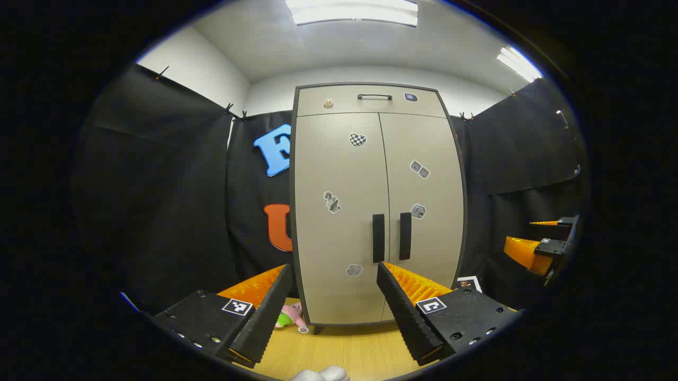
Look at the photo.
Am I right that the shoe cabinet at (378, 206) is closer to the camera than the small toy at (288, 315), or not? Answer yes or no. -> Yes
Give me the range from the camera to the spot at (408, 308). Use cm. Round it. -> 7 cm.
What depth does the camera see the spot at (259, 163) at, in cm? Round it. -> The spot at (259, 163) sits about 92 cm away.
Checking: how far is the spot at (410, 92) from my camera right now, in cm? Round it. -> I'd estimate 47 cm.
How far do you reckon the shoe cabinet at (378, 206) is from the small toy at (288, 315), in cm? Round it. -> Roughly 82 cm.
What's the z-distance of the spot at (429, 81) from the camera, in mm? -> Close to 1163 mm.
